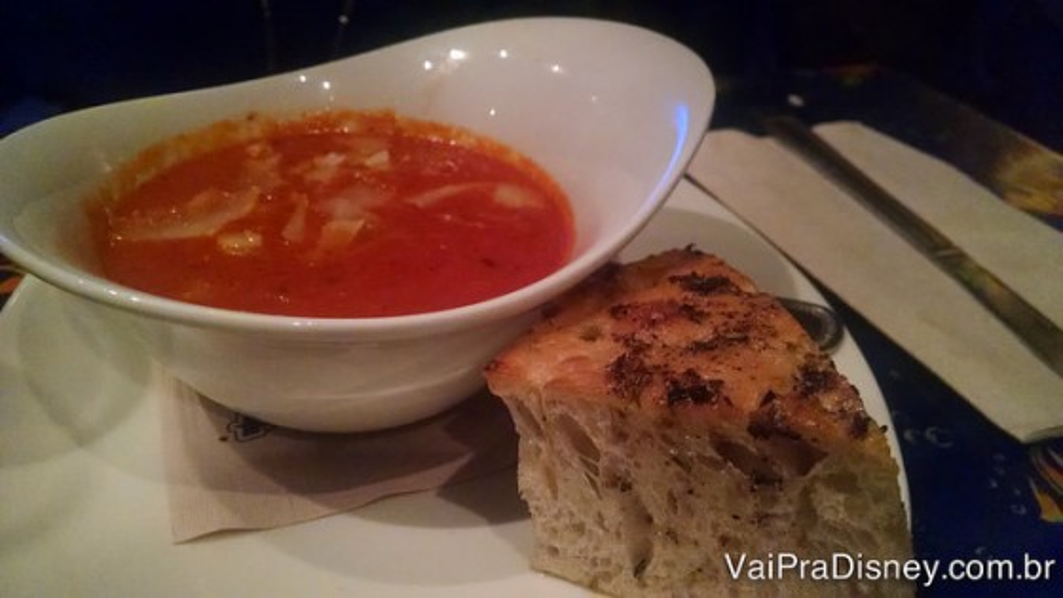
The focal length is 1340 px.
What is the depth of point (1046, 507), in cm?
31.4
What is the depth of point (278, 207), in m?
0.335
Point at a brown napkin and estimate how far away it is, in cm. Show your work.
Position in the image: (314, 466)
Opposite edges: (169, 473), (515, 447)
Apparent size = sqrt((515 - 169)**2 + (473 - 447)**2) = 347 px
True size ~ 8.0 cm
Distance = focal length * true size / apparent size = 1340 * 8.0 / 347 = 30.9 cm
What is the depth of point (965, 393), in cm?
33.6
